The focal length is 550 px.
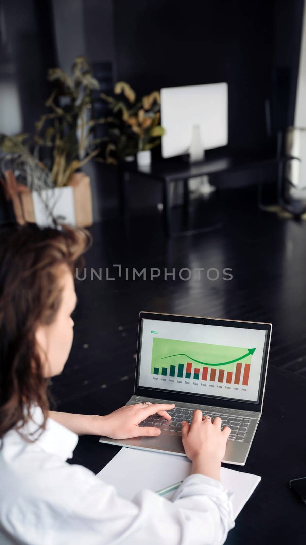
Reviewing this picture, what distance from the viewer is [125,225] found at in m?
5.48

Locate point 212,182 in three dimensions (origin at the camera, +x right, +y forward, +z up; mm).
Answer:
(721, 6629, 1096)

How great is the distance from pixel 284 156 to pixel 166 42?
5.65ft

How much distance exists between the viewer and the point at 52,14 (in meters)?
4.91

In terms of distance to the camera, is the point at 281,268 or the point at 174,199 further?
the point at 174,199

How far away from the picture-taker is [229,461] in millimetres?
1076

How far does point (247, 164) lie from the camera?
5.01m

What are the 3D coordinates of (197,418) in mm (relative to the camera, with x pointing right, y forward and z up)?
(91, 1116, -299)

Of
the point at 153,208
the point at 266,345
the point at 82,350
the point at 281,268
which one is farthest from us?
the point at 153,208

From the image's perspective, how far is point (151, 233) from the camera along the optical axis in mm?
5156

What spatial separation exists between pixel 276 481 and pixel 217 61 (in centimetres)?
577

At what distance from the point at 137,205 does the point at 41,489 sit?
17.6 feet

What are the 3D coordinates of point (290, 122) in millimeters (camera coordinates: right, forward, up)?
(1485, 5879, 1609)

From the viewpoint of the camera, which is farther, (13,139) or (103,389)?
(13,139)

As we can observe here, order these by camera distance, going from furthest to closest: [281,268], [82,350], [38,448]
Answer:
1. [281,268]
2. [82,350]
3. [38,448]

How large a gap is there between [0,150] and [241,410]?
14.9ft

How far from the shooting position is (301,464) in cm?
108

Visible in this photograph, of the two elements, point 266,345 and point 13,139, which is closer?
point 266,345

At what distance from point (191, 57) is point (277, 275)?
3038 mm

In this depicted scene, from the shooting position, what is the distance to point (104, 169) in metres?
5.62

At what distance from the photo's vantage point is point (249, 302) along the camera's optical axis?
11.7ft

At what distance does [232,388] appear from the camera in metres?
1.25

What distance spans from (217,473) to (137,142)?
185 inches
